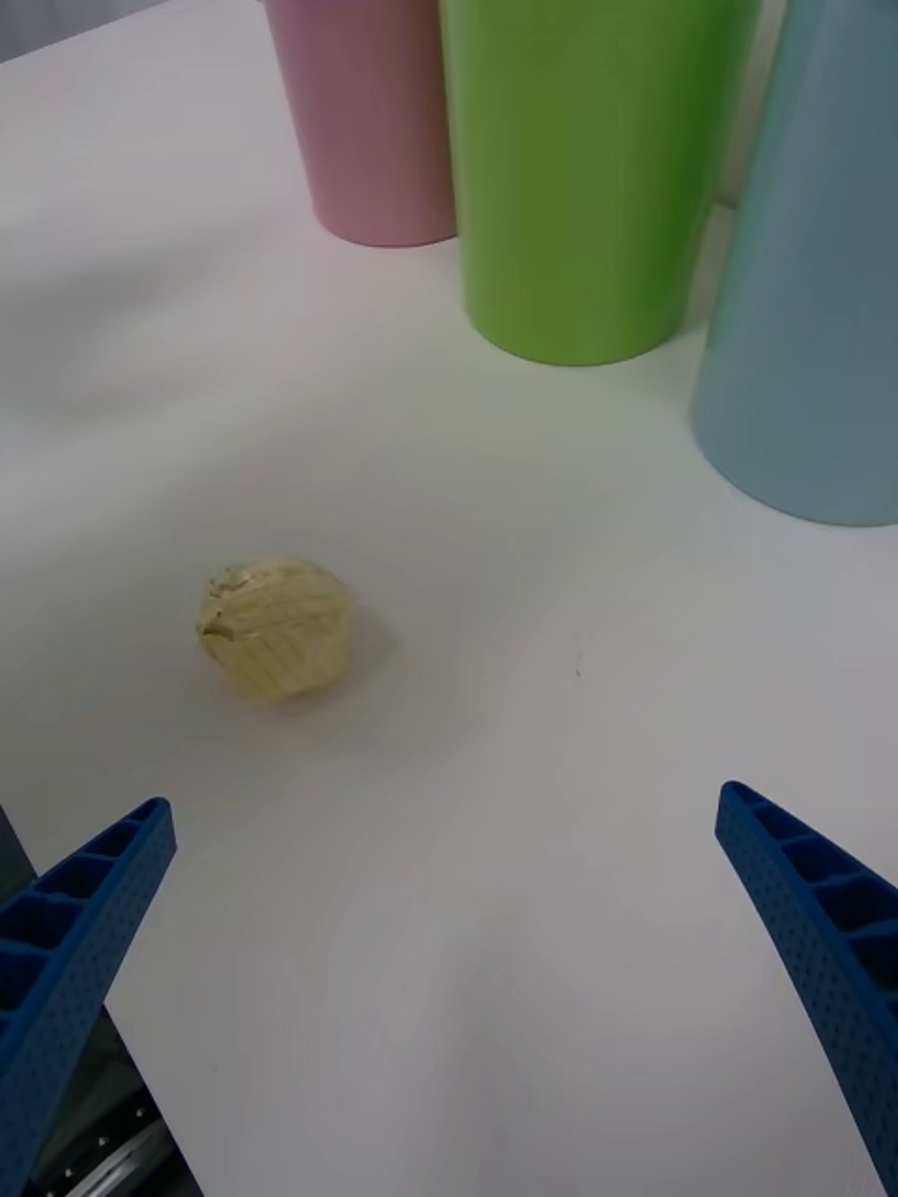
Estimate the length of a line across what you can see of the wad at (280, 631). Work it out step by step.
Real size ≈ 6.7 cm
Endpoints: (197, 631), (354, 631)
Size in the image = 354 - 197 = 157 px
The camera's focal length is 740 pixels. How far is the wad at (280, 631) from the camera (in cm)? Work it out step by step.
Distance = focal length × real size / size in the image = 740 × 6.7 / 157 = 31.6 cm
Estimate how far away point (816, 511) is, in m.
0.369
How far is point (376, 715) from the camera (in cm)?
33.9
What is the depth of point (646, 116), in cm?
33.4
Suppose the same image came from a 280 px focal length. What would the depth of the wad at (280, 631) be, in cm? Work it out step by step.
Distance = focal length × real size / size in the image = 280 × 6.7 / 157 = 11.9 cm
